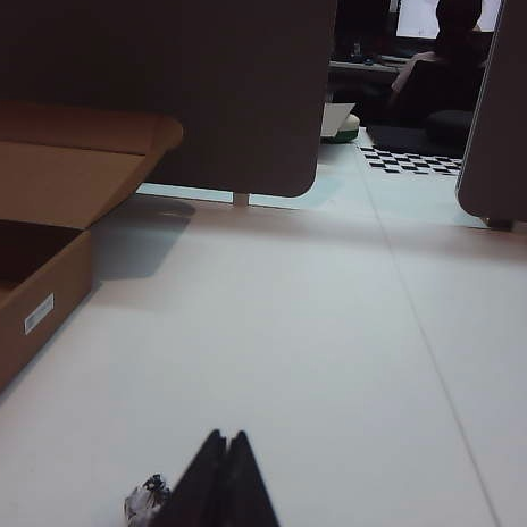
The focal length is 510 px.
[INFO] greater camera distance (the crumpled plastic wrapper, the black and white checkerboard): The black and white checkerboard.
